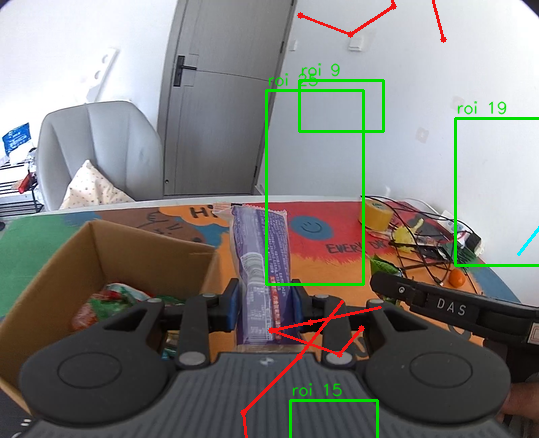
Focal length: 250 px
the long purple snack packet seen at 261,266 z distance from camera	138 millimetres
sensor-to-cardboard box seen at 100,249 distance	245 millimetres
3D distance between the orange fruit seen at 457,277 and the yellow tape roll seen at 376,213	246 millimetres
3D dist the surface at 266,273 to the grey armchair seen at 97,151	841 millimetres
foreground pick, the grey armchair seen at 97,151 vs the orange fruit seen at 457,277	The orange fruit
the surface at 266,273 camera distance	136 millimetres
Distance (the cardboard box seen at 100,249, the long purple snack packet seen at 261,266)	216 millimetres
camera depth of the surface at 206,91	1600 millimetres
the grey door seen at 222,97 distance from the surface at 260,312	1867 millimetres
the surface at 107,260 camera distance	252 millimetres
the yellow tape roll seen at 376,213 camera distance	547 millimetres
